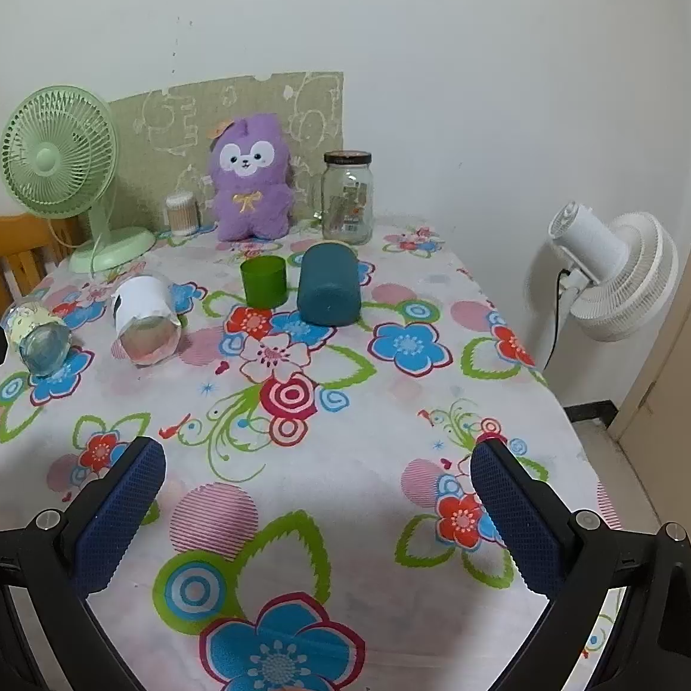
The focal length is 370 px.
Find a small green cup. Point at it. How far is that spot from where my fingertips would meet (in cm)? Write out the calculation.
Where the fingertips would meet: pixel (320, 437), depth ≈ 12.9 cm
Small green cup: pixel (264, 279), depth ≈ 39.3 cm
Ahead = object depth - fingertip depth = 39.3 - 12.9 = 26.4 cm
Right of the fingertips ≈ -5.8 cm
Down from the fingertips ≈ -9.7 cm
Straight-line distance = √(ahead² + right² + down²) = √(26.4² + (-5.8)² + (-9.7)²) = 28.7 cm
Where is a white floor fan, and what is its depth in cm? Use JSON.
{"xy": [613, 275], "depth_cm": 51.9}
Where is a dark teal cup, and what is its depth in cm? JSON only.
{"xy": [328, 284], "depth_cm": 35.6}
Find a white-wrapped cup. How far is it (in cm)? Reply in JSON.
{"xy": [146, 317], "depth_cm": 29.7}
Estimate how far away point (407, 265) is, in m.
0.499
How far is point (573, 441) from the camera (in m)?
0.237
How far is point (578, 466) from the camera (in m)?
0.218
